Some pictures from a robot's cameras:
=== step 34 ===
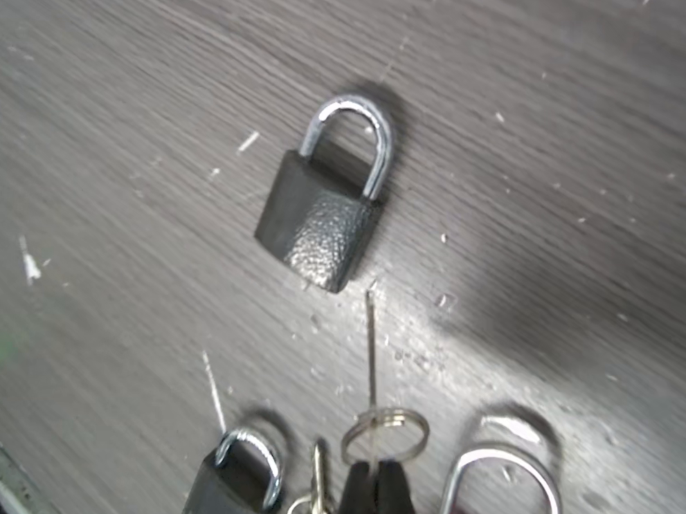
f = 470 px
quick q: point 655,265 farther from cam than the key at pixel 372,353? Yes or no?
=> No.
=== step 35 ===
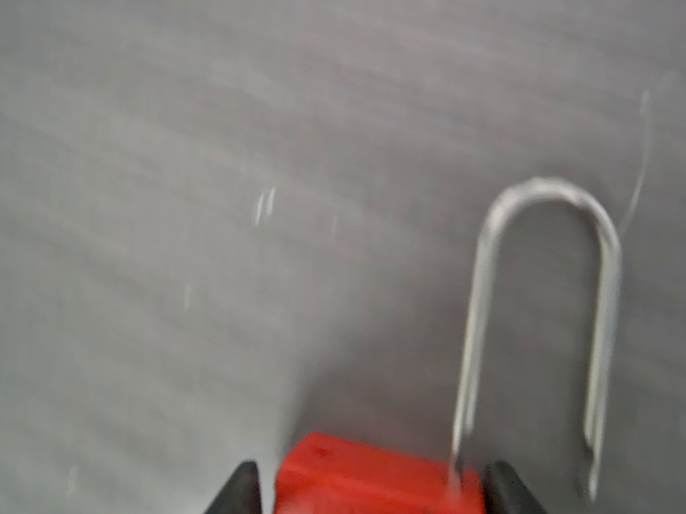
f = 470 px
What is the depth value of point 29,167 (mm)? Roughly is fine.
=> 131 mm.
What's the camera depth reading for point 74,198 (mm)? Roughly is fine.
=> 127 mm.
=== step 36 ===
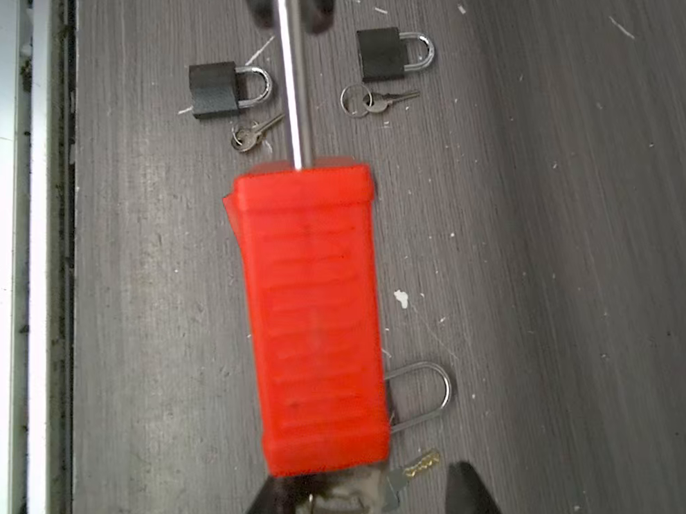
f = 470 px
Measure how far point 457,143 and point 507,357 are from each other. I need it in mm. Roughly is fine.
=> 131 mm.
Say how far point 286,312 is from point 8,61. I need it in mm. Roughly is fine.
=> 334 mm.
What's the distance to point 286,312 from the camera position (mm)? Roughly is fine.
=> 70 mm.
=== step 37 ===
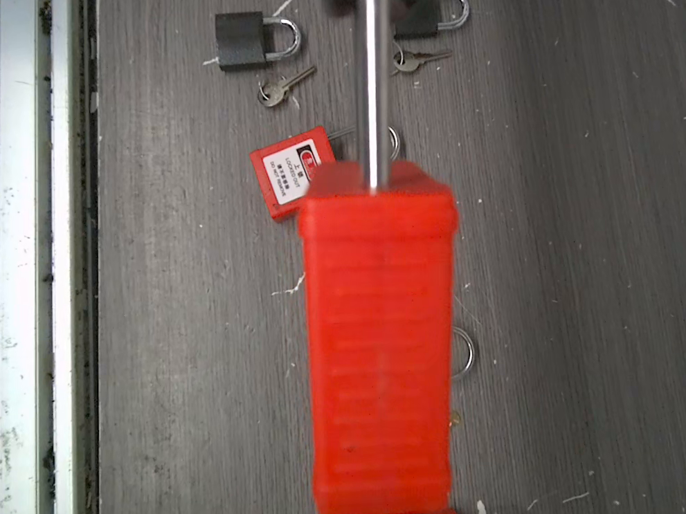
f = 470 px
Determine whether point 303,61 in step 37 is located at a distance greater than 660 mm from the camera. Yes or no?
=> No.
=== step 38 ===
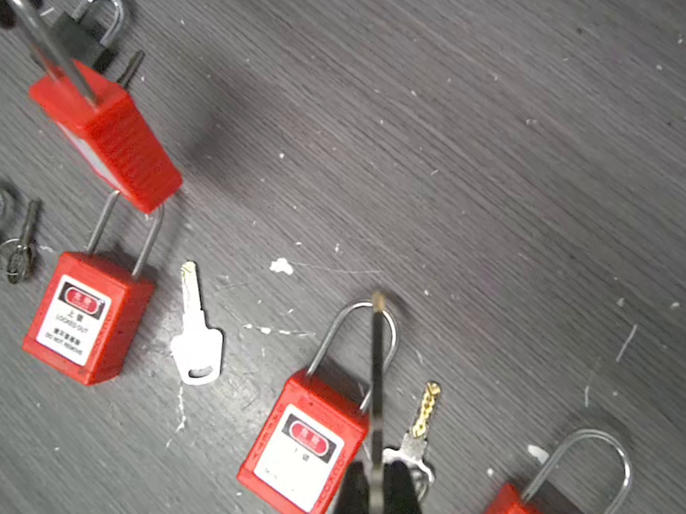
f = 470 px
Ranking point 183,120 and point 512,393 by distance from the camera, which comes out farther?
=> Point 183,120.
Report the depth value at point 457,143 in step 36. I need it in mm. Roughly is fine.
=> 299 mm.
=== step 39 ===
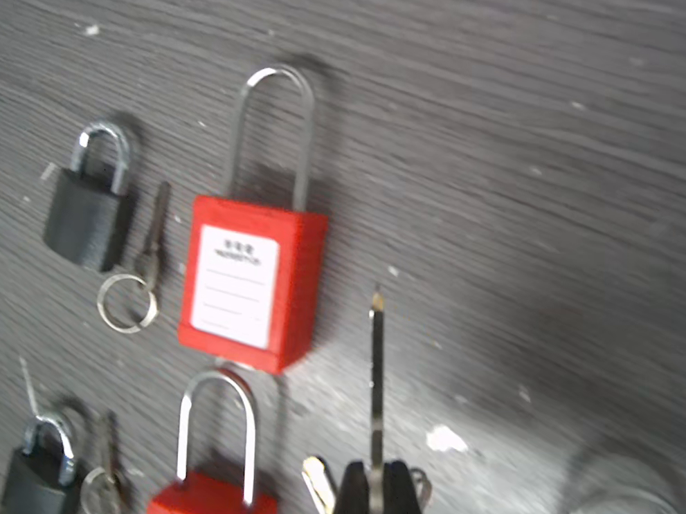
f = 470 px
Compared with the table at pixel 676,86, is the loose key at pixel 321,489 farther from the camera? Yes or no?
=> Yes.
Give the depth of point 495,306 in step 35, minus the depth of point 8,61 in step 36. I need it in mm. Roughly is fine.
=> -203 mm.
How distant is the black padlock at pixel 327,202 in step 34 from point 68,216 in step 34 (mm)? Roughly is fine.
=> 125 mm.
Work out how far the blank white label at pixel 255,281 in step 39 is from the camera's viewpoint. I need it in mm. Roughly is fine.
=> 142 mm.
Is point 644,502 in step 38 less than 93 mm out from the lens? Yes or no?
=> No.
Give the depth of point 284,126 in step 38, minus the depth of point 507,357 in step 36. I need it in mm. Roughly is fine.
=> -58 mm.
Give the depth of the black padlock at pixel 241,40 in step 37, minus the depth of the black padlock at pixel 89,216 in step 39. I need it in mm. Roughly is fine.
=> 98 mm.
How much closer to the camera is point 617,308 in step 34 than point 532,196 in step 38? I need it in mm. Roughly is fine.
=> 88 mm.
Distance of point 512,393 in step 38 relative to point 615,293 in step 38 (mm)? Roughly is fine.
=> 59 mm.
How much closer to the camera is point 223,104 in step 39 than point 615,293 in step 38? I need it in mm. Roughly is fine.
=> 27 mm.
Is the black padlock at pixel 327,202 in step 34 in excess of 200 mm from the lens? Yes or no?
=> No.
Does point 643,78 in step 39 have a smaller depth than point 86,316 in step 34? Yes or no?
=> Yes.
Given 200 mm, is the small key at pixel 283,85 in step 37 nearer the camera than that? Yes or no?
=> No.
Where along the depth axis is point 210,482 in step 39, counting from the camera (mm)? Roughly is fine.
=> 174 mm.
